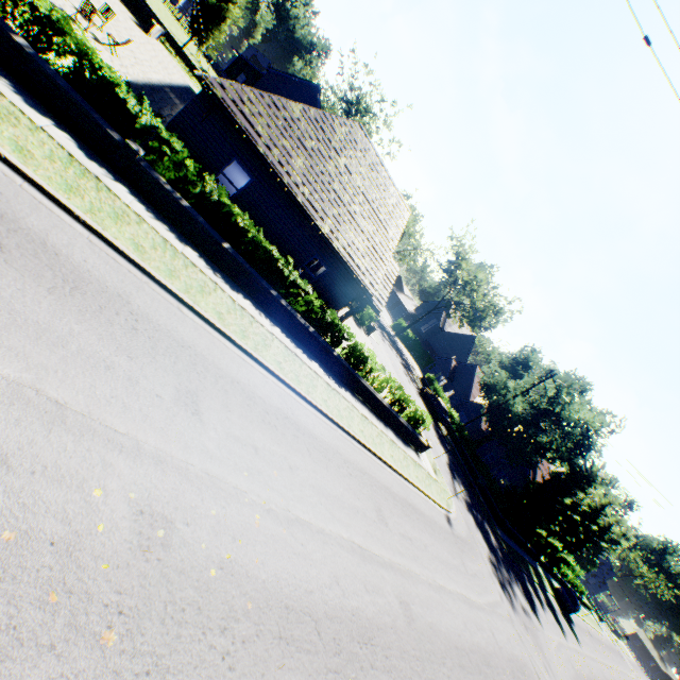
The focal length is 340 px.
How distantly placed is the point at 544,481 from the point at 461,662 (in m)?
26.8

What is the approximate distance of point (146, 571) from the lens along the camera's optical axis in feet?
14.9

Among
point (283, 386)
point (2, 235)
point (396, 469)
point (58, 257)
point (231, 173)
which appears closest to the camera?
point (2, 235)

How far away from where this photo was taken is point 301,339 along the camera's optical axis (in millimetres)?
14602

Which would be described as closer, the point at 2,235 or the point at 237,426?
the point at 2,235

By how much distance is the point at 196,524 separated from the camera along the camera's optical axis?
18.3ft

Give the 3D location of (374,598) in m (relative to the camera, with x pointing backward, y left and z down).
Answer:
(-8.51, -0.86, 6.47)

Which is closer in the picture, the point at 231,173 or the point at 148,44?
the point at 231,173

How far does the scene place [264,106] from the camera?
12.9 meters

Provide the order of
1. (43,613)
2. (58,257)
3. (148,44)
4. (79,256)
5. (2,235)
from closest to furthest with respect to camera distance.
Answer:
(43,613), (2,235), (58,257), (79,256), (148,44)

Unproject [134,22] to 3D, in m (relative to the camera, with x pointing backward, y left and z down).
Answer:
(-24.72, 14.95, -23.06)

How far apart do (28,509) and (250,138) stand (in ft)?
41.4

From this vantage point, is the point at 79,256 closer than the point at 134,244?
Yes

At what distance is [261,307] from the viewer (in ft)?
43.3

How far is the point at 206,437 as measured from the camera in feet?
22.6

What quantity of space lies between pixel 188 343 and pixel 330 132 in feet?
41.5

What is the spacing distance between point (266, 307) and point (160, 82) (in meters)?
18.4

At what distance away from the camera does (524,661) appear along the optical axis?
15234 millimetres

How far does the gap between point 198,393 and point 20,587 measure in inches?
165

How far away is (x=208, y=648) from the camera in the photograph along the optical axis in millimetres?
4648

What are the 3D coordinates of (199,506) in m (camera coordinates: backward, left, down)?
(-5.81, 2.41, 2.84)

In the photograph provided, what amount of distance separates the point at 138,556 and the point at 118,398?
8.02 ft

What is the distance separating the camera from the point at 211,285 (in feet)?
35.2
